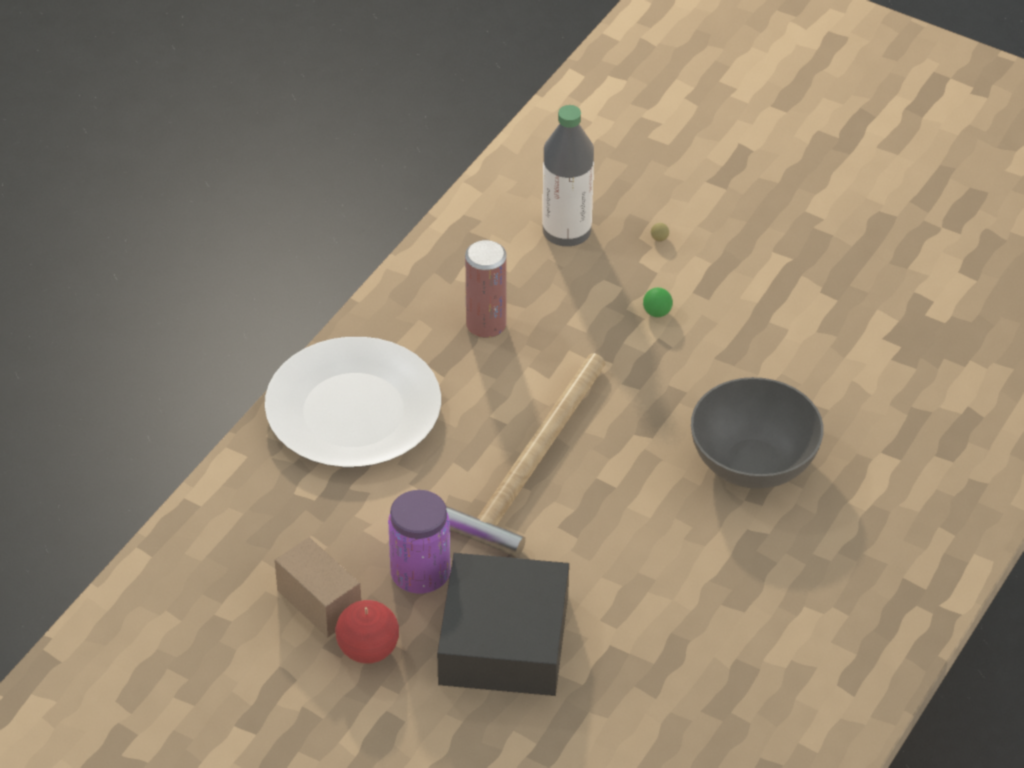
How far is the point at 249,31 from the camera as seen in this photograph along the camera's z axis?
5.041 metres

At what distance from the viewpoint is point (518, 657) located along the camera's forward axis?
3227 mm

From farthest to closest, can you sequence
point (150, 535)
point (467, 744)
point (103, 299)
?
point (103, 299)
point (150, 535)
point (467, 744)

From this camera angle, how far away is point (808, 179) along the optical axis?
3867 mm

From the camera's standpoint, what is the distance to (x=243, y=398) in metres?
4.433

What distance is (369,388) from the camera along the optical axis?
3592mm

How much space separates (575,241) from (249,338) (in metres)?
0.915

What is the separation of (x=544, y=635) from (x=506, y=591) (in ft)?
0.258

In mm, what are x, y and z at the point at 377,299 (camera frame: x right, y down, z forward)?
(-178, -112, 3707)

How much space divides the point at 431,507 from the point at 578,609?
0.220 metres

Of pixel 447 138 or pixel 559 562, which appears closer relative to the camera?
pixel 559 562

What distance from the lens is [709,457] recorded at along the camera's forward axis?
3.432 meters

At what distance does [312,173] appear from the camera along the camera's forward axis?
4.788m

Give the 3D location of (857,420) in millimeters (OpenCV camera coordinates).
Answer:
(440, 46, 3563)

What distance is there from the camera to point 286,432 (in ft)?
11.560

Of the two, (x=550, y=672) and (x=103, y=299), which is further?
(x=103, y=299)

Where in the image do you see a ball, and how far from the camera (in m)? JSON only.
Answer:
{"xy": [657, 302], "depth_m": 3.657}

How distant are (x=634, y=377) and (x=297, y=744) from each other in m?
0.705
